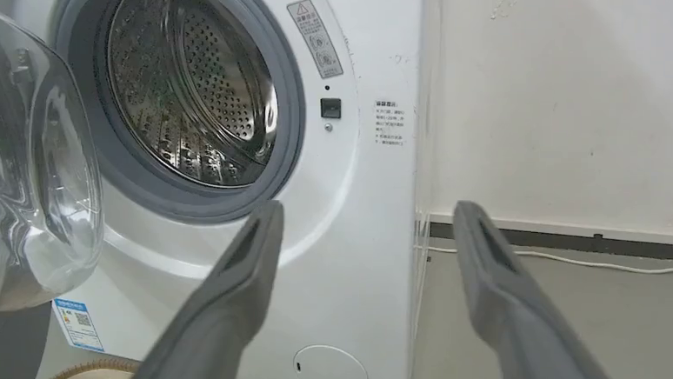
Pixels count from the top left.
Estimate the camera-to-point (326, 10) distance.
approximately 16.4 inches
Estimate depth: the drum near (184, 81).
approximately 30.6 inches
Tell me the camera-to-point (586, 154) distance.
approximately 34.6 inches
